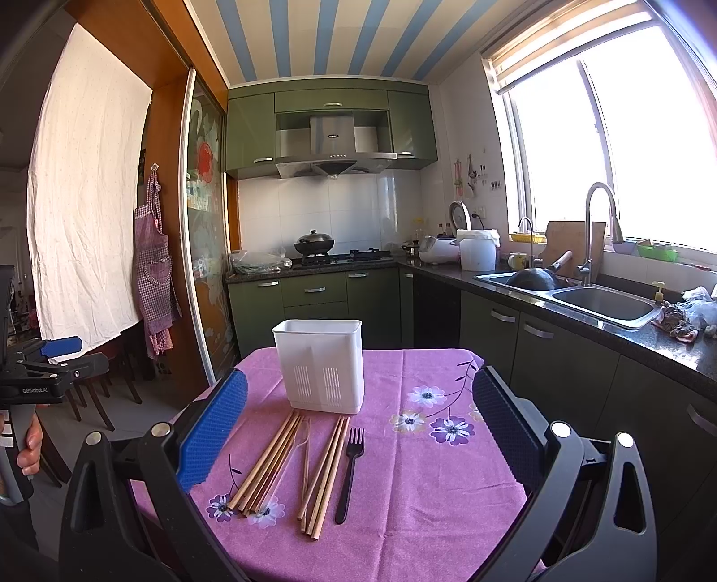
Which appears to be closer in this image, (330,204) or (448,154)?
(448,154)

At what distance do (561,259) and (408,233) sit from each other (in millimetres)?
1690

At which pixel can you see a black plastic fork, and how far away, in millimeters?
(351, 470), 318 millimeters

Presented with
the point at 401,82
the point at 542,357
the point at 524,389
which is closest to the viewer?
the point at 542,357

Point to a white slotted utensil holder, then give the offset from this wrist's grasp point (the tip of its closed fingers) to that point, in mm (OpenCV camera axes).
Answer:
(321, 365), offset (-57, 76, 305)

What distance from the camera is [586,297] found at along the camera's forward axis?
79.5 cm

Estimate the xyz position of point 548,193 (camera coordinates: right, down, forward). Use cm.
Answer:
(113.4, -60.2, 125.2)

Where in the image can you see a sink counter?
[601,305]

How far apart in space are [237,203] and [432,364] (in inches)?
88.69

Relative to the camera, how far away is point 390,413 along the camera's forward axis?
447mm

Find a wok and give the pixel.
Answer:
(314, 244)

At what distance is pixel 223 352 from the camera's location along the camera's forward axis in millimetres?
1680

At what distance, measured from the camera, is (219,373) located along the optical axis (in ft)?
5.102

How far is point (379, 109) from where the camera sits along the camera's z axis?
1907 millimetres

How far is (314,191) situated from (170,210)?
1392mm

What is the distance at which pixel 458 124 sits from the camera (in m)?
1.770

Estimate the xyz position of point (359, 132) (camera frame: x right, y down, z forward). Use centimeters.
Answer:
(3.1, -153.7, 227.9)

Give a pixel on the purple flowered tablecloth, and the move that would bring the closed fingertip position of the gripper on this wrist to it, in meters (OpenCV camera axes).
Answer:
[421,493], offset (0.080, 0.207, 0.141)

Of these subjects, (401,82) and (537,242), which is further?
(401,82)

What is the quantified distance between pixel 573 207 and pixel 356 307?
1611 millimetres

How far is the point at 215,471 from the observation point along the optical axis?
11.97 inches

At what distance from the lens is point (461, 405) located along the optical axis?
44.2 cm
